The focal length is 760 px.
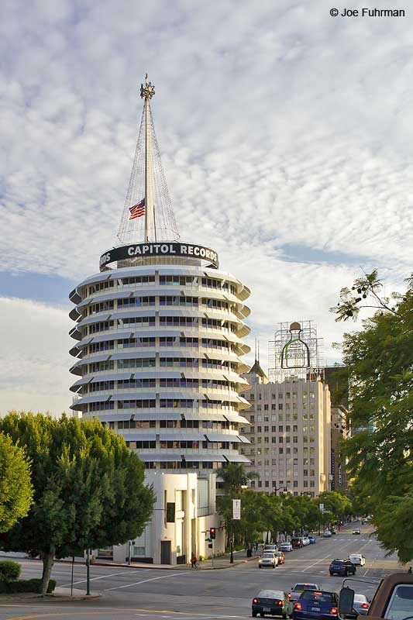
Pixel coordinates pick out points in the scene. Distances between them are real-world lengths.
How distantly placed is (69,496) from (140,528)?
742 cm

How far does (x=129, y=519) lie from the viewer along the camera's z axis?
4997 centimetres

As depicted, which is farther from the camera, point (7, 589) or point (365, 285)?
point (7, 589)

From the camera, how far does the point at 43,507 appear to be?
44.5 m

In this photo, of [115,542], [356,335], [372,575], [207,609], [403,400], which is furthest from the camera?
[372,575]

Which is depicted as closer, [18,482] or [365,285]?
[365,285]

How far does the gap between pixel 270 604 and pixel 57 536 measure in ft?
48.0

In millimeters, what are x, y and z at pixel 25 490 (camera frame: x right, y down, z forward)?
(-9794, 9815, 41375)

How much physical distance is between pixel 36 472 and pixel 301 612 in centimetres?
2051

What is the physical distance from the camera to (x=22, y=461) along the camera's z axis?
4153 cm

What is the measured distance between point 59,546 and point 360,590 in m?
24.3

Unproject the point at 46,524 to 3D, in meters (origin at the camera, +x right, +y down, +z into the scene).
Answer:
(-9.35, 12.54, 44.66)

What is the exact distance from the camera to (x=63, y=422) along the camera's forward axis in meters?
51.2

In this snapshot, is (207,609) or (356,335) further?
(207,609)

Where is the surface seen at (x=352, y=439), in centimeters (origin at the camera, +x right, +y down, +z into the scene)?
(428, 379, 2239)

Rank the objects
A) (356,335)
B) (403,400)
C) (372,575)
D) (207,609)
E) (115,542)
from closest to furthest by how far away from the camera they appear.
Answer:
(403,400) < (356,335) < (207,609) < (115,542) < (372,575)

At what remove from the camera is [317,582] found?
62594 millimetres

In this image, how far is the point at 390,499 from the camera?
1981 centimetres

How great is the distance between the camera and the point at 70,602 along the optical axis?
42781 millimetres

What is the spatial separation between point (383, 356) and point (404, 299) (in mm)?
2467

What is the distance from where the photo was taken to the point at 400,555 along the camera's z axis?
69.9ft

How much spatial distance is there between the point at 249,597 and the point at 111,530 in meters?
10.8

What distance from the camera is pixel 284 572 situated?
74.8 metres
